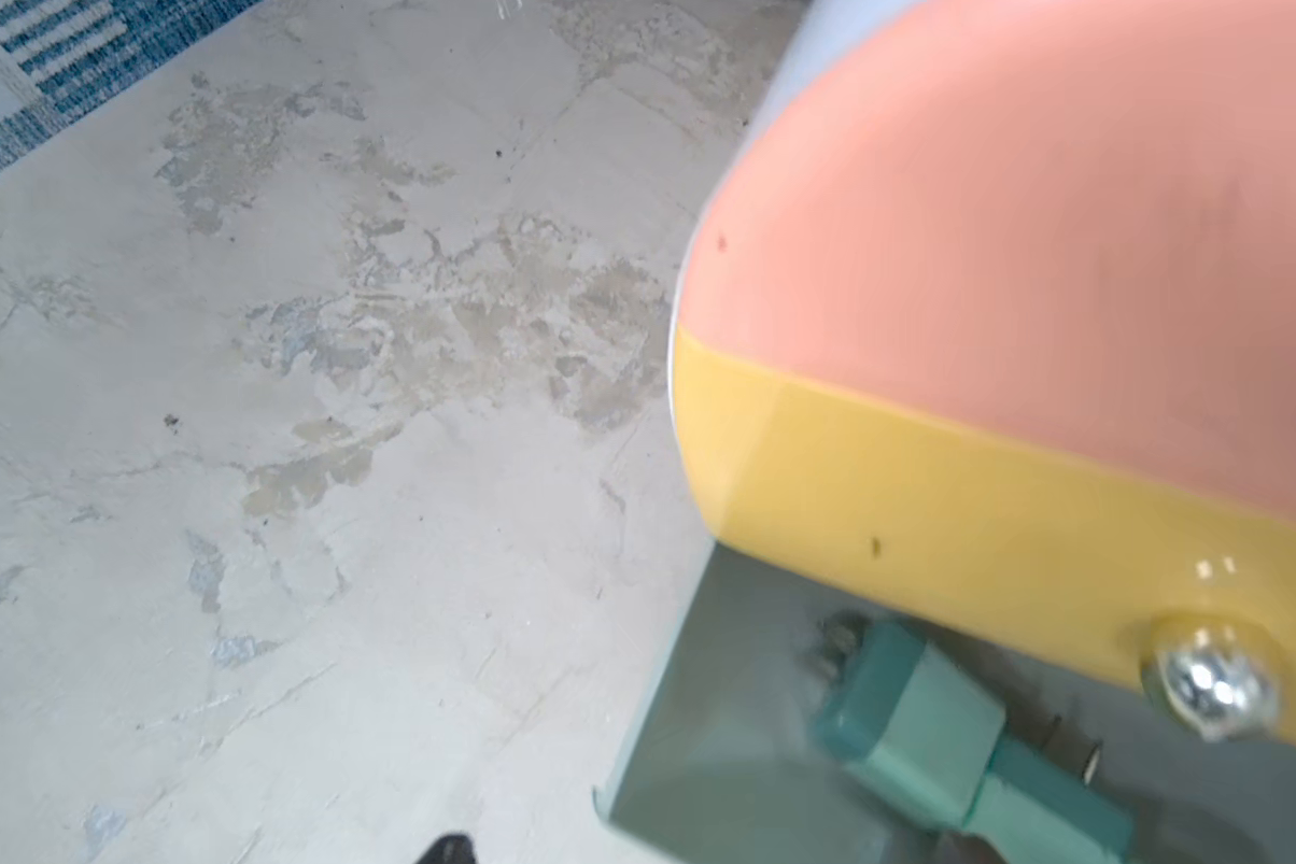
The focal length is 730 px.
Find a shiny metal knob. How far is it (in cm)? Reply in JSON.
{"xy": [1211, 661], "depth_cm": 13.3}
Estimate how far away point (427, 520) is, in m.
0.32
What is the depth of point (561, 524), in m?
0.32
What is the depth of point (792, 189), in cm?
9.7
